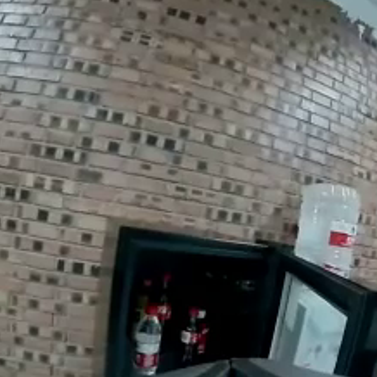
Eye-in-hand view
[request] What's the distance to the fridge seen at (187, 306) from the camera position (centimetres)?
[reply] 71.4
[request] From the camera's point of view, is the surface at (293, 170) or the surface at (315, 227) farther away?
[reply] surface at (293, 170)
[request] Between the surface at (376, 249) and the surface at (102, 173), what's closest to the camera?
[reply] surface at (102, 173)
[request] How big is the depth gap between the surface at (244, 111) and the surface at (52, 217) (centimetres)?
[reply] 15.7
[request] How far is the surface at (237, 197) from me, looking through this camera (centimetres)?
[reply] 112.0
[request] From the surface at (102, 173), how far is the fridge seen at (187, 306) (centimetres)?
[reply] 60.9
